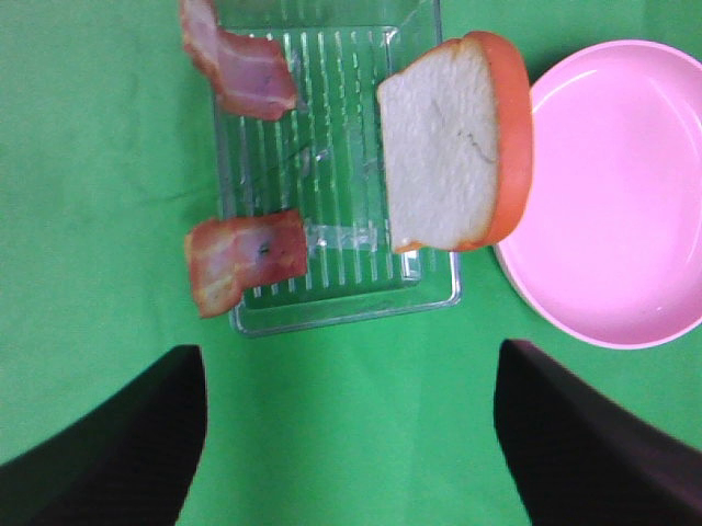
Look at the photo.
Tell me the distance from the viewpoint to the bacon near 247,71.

0.332 m

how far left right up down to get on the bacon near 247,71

0.059 m to the left, then 0.050 m up

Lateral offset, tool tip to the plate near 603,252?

0.186 m to the right

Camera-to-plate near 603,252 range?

0.391 m

